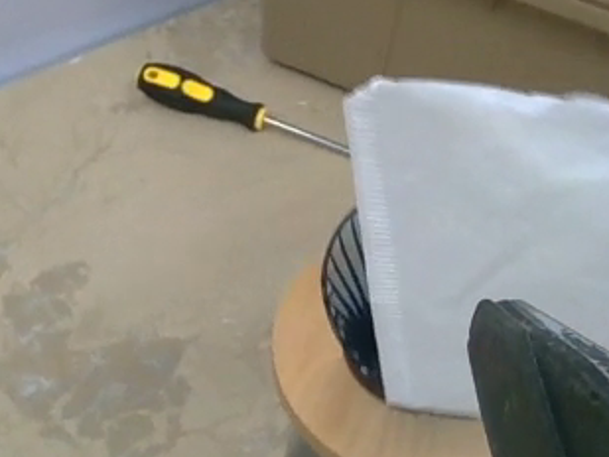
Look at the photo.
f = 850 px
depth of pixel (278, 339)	36 cm
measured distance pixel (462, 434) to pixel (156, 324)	24 cm
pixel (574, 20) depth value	50 cm
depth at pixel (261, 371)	51 cm
